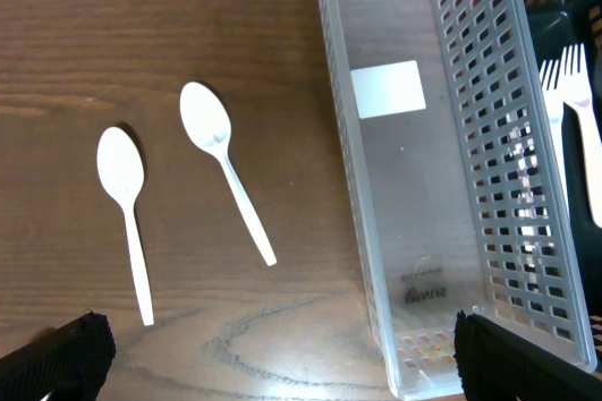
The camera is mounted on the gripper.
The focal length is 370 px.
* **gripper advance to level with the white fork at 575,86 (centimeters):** 26
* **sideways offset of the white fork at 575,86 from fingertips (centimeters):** right 26
